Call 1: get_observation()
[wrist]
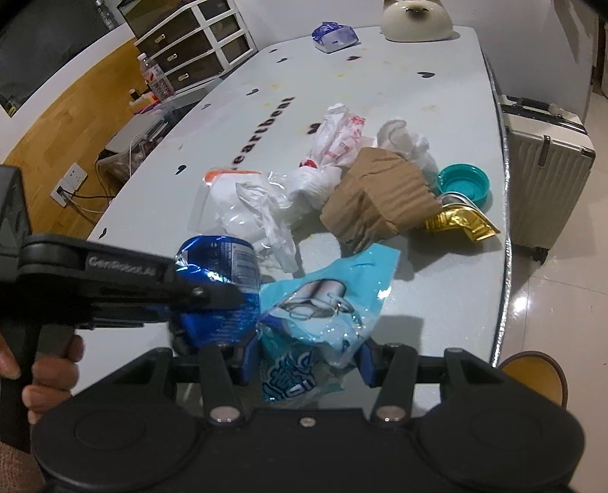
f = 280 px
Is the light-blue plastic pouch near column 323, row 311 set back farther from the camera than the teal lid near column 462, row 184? Nope.
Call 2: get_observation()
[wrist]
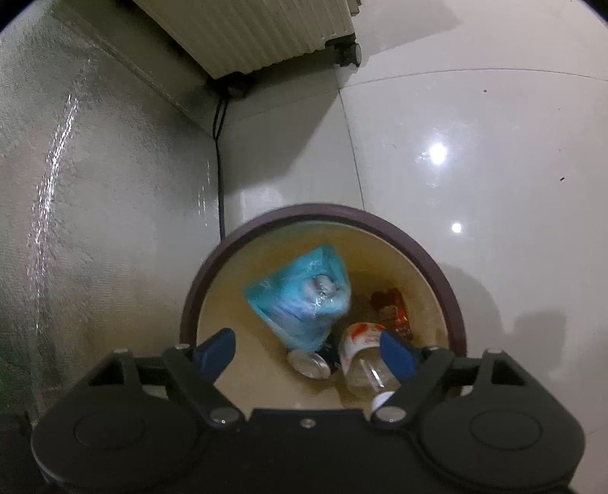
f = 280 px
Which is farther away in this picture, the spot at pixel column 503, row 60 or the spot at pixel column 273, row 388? The spot at pixel column 503, row 60.
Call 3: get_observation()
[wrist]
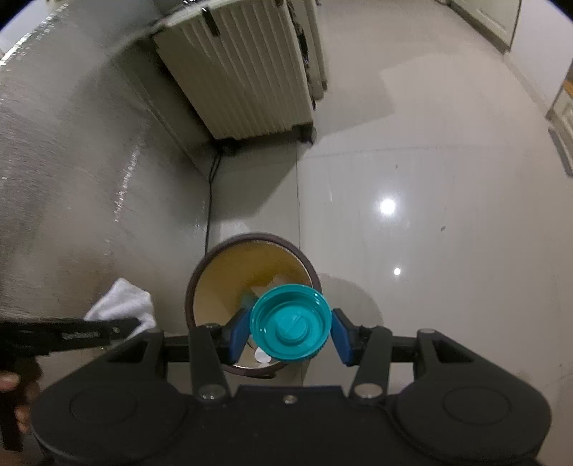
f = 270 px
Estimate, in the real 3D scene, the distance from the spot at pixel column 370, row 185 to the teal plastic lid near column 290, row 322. ~26.8 inches.
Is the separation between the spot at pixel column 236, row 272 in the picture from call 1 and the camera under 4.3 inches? Nope.
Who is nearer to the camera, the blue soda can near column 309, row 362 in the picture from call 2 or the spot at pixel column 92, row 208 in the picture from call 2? The spot at pixel column 92, row 208 in the picture from call 2.
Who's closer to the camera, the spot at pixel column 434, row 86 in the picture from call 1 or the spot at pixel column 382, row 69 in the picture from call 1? The spot at pixel column 434, row 86 in the picture from call 1.
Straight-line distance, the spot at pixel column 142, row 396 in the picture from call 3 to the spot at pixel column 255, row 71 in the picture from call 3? ~28.7 inches.
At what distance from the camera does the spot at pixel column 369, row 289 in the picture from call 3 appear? ~25.3 inches.
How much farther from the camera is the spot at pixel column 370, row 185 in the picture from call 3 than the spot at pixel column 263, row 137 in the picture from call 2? 7.1 inches.
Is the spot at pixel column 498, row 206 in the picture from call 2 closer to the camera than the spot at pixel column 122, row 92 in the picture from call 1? Yep.
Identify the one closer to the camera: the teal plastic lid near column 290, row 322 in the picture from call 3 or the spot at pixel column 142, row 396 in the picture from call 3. The spot at pixel column 142, row 396 in the picture from call 3.
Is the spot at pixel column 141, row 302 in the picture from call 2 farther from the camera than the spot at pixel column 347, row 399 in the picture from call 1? Yep.
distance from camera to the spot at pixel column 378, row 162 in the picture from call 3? ~29.8 inches.
